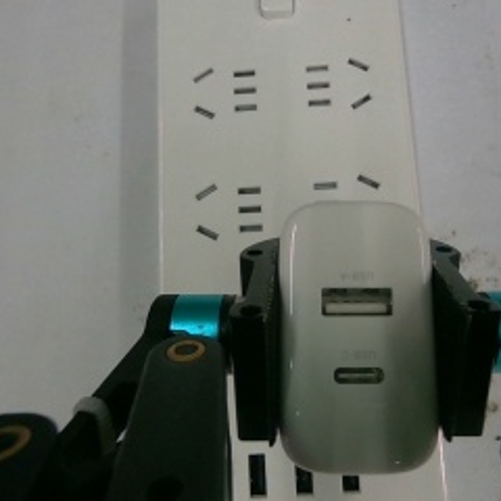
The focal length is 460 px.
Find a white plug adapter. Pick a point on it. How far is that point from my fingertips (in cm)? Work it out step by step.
Where the fingertips would meet: at (333, 276), depth: about 11.2 cm
White plug adapter: at (358, 372), depth: about 8.4 cm
Forward = object depth - fingertip depth = 8.4 - 11.2 = -2.8 cm
Right of the fingertips: about 0.2 cm
Down from the fingertips: about 1.6 cm
Straight-line distance = sqrt(forward^2 + right^2 + down^2) = sqrt((-2.8)^2 + 0.2^2 + 1.6^2) = 3.2 cm
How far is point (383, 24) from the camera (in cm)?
15.9
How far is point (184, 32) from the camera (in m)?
0.16
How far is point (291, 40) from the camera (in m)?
0.16
